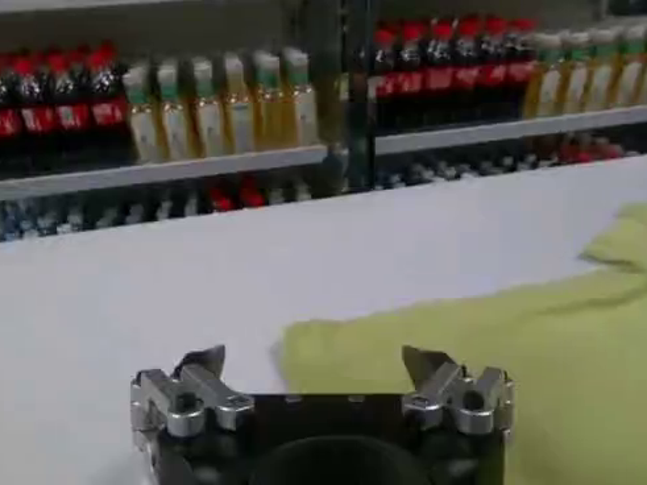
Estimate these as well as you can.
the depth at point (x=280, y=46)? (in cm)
roughly 121 centimetres

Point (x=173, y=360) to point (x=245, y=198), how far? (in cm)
roughly 82 centimetres

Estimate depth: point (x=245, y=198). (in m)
roughly 1.08 metres

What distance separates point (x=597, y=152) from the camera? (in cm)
roughly 128 centimetres

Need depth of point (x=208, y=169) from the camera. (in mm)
roughly 981 millimetres

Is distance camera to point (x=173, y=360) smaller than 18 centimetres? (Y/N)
N

